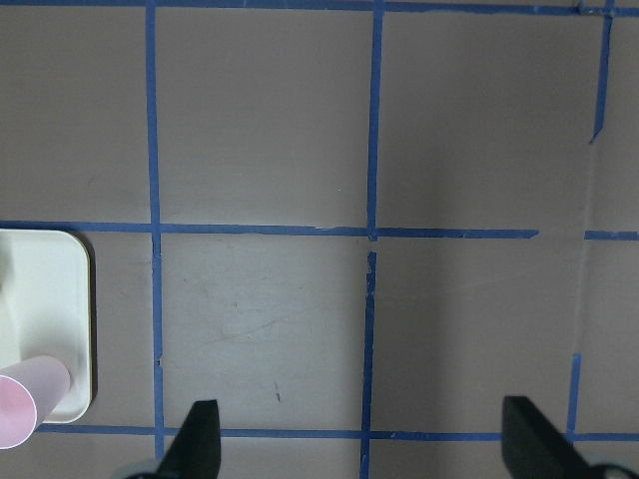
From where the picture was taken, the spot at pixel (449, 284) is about 0.525 m away.
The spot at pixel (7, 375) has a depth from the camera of 0.450 m.
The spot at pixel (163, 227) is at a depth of 0.516 m.
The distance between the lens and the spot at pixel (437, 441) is 0.547 m.
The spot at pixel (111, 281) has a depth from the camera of 0.523 m.
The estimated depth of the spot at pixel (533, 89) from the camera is 0.501 m.
